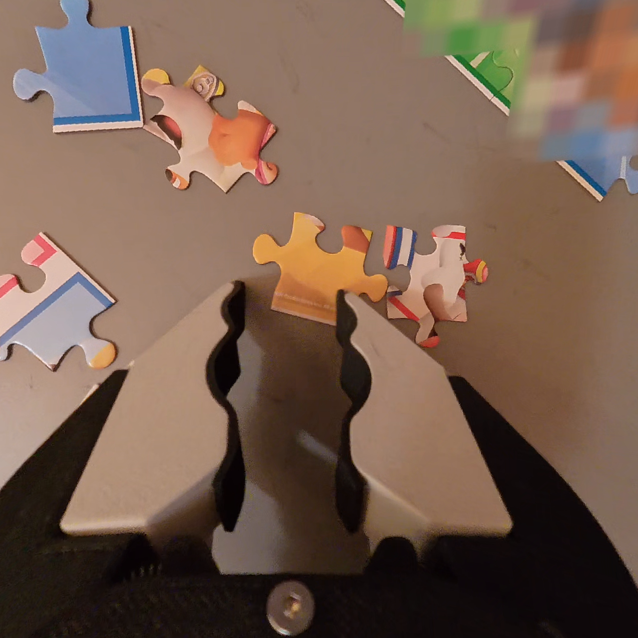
more distant: point (222, 490) or point (169, 158):
point (169, 158)
farther from lens, point (550, 530) or point (130, 135):
point (130, 135)
point (360, 482) distance from lens (centimeters):
7
3D distance between point (550, 530) and point (427, 330) (centimeters):
11
sensor-to-point (33, 433) distance (centimeters):
14
range point (33, 433) to point (360, 482) (centimeters):
13
